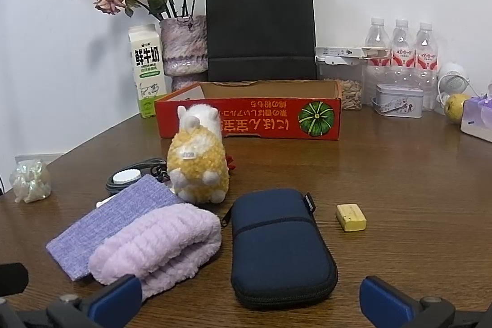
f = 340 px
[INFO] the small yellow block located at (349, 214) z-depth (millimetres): 304
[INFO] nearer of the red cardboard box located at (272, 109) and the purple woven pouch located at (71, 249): purple woven pouch
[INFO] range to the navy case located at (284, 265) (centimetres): 22.4
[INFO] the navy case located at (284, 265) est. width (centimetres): 6.8
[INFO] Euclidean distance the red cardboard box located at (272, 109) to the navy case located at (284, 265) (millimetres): 361
